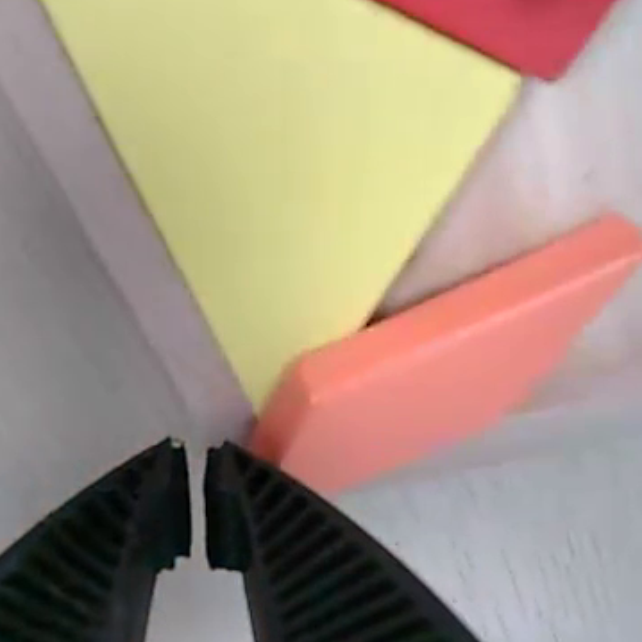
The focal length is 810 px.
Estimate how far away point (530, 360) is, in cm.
12.2
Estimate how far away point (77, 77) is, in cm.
10.6
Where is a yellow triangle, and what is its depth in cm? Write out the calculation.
Position in the image: (294, 127)
Opposite edges: (135, 178), (419, 27)
Size in the image = sqrt((419 - 135)^2 + (178 - 27)^2) = 322 px
Real size: about 4.1 cm
Depth = focal length * real size / size in the image = 810 * 4.1 / 322 = 10.3 cm
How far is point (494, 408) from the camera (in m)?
0.13
